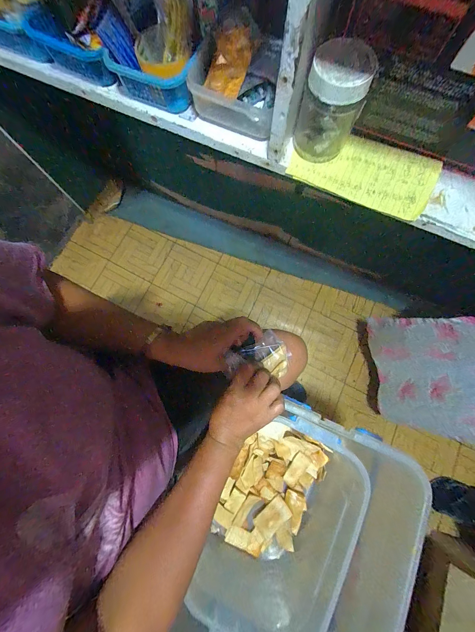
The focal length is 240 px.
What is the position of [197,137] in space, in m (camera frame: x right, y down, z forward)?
(-0.063, -0.285, 0.389)

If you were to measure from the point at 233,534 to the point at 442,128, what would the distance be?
82.2 centimetres

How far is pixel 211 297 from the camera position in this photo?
3.371ft

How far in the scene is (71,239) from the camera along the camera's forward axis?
1.06 m

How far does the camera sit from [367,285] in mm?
990

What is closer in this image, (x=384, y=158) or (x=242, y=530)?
(x=384, y=158)

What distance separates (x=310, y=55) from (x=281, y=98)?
50 millimetres

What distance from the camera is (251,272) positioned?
3.318ft

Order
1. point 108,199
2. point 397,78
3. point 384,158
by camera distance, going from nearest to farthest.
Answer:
1. point 397,78
2. point 384,158
3. point 108,199

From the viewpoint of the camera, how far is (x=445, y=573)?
0.68 m

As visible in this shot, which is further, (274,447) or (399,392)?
(399,392)

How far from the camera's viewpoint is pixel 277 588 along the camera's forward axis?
0.53 meters

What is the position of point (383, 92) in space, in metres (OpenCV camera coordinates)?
(0.183, -0.280, 0.305)

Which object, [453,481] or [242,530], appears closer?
[242,530]

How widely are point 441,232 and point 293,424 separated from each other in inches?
14.92

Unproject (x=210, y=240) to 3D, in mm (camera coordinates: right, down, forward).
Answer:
(-122, -338, 1095)

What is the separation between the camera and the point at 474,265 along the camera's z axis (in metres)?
0.78

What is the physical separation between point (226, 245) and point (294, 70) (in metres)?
0.85

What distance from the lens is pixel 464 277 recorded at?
800 millimetres

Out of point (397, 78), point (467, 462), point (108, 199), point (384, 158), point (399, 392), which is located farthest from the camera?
point (108, 199)

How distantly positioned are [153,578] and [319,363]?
80.0 centimetres

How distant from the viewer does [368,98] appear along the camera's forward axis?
316 millimetres

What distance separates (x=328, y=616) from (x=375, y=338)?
24.80 inches
